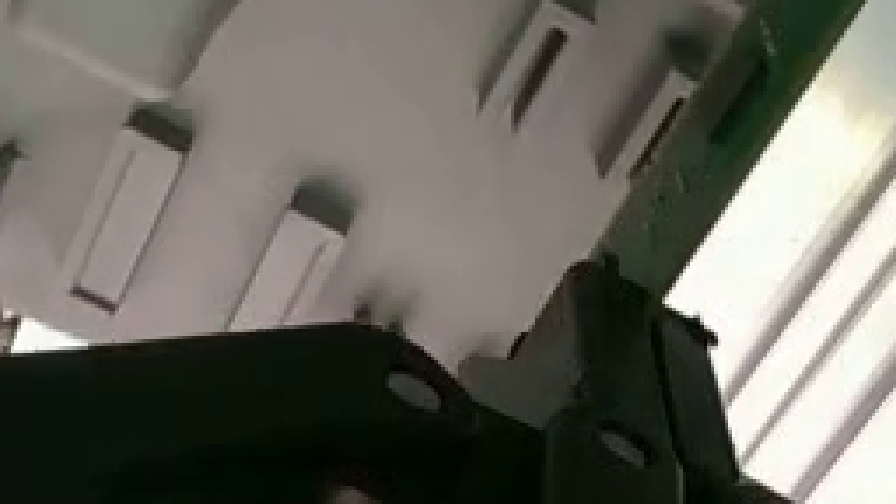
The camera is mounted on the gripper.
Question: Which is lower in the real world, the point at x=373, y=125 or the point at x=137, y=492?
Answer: the point at x=373, y=125

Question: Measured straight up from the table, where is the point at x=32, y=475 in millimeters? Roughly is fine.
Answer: 289 millimetres

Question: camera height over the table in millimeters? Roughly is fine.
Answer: 362 millimetres

